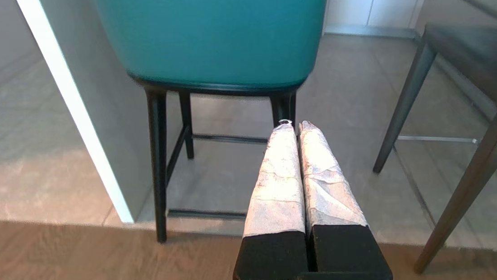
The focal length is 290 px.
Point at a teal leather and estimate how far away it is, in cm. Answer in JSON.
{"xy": [213, 32], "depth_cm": 44.2}
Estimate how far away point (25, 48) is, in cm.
165.0
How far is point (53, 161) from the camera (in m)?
1.117
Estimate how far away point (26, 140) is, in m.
1.197
